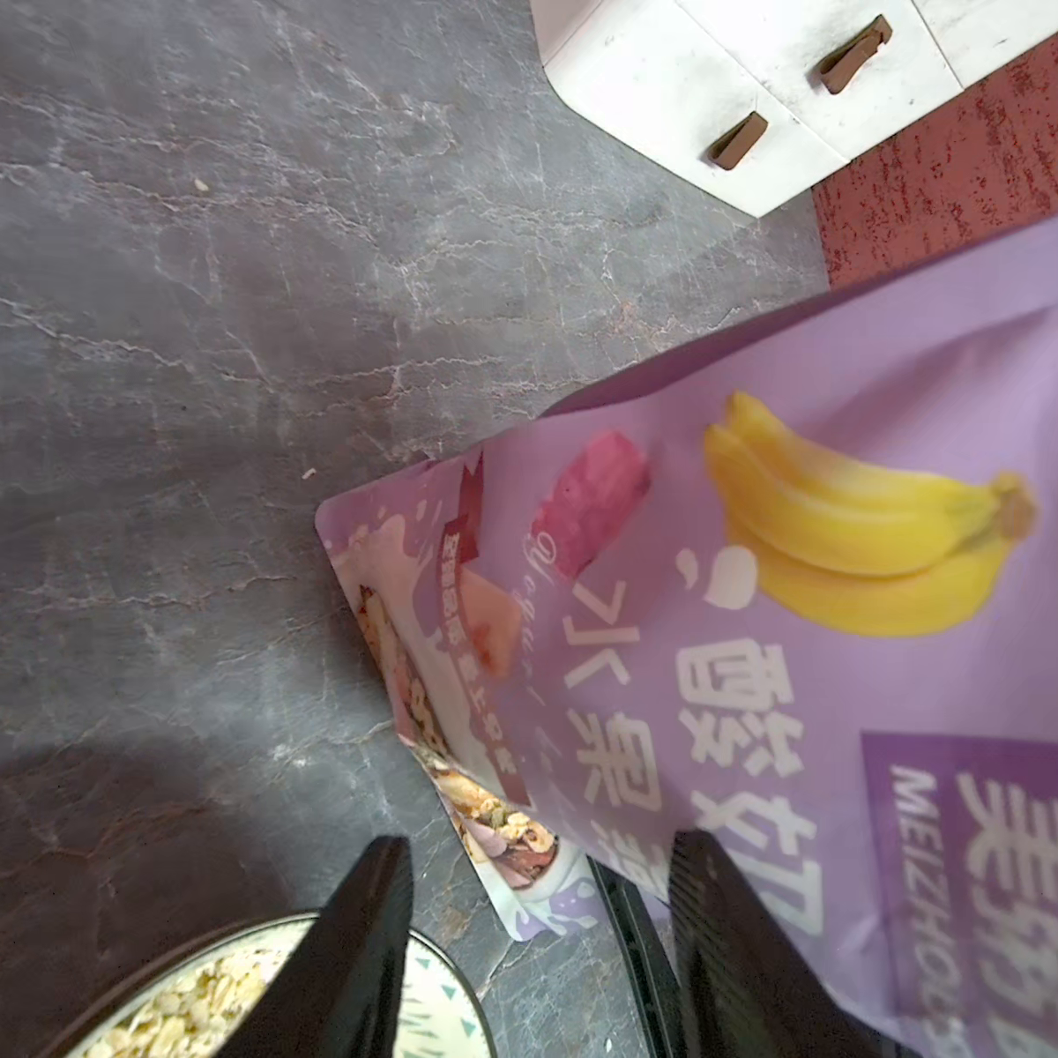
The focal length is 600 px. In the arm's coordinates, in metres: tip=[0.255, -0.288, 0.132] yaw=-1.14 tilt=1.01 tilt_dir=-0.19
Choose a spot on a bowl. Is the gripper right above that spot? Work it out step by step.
Bowl: pixel (444, 985)
Going straight down, the gripper lands at: (269, 792)
Error right in the image ≈ 0.026 m
Error up in the image ≈ -0.039 m
Image right, in the arm's axes = (cos(yaw), sin(yaw)) = (cos(-1.14), sin(-1.14)) = (0.418, -0.909)
Image up, in the arm's axes = (-sin(yaw), cos(yaw)) = (0.909, 0.418)
Move = error right · image right + error up · image up = 0.026 · (0.418, -0.909) + (-0.039) · (0.909, 0.418) = (-0.025, -0.040) m
New position = tip + move = (0.255, -0.288) + (-0.025, -0.040) = (0.230, -0.328) m
Distance to move = √((-0.025)² + (-0.040)²) = 0.047 m
Lined up (within 0.02 m)? 0.047 ≥ 0.02, so no
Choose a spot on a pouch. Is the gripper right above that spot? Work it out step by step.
Pouch: pixel (987, 641)
Going straight down, the gripper lands at: (269, 792)
Error right in the image ≈ 0.012 m
Error up in the image ≈ 0.029 m
Image right, in the arm's axes = (cos(yaw), sin(yaw)) = (cos(-1.14), sin(-1.14)) = (0.418, -0.909)
Image up, in the arm's axes = (-sin(yaw), cos(yaw)) = (0.909, 0.418)
Move = error right · image right + error up · image up = 0.012 · (0.418, -0.909) + 0.029 · (0.909, 0.418) = (0.031, 0.001) m
New position = tip + move = (0.255, -0.288) + (0.031, 0.001) = (0.286, -0.287) m
Distance to move = √(0.031² + 0.001²) = 0.031 m
Lined up (within 0.02 m)? 0.031 ≥ 0.02, so no
